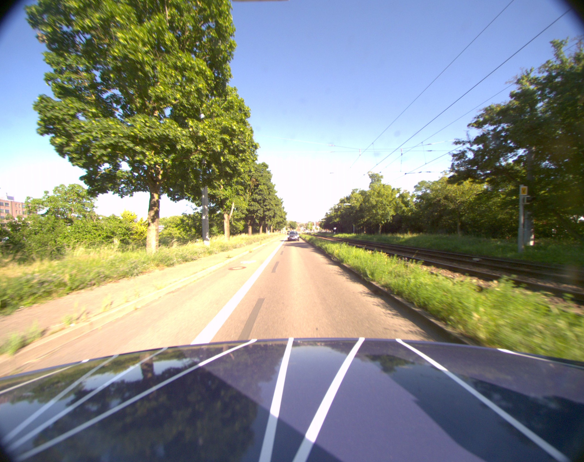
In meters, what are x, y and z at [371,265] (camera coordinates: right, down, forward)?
(2.59, 1.10, 6.74)

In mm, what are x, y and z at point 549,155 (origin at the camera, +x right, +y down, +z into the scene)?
(16971, -4952, 13845)

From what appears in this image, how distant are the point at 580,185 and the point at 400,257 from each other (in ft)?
37.2

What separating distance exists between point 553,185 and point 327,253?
1391 centimetres

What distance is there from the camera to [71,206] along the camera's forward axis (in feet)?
110

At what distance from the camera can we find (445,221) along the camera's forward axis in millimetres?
32542

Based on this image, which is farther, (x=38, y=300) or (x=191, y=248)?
(x=191, y=248)

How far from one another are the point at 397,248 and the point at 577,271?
10.9 meters

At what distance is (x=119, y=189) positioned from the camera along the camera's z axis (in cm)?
1067

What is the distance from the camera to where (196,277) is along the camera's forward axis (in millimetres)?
7646

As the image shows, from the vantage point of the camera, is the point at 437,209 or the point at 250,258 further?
the point at 437,209

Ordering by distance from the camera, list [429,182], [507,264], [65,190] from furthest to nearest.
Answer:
1. [429,182]
2. [65,190]
3. [507,264]

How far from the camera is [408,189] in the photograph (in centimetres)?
4107

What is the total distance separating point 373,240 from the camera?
84.9ft

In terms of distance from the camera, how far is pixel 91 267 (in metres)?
6.45

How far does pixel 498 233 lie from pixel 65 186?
6143cm

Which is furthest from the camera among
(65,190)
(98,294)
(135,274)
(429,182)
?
(429,182)

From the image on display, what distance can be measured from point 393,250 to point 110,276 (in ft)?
52.1

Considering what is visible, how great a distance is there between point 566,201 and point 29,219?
54883 mm

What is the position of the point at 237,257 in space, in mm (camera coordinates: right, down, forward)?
(-3435, 1721, 13324)

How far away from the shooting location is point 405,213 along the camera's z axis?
40.0 meters

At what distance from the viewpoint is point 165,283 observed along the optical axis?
264 inches
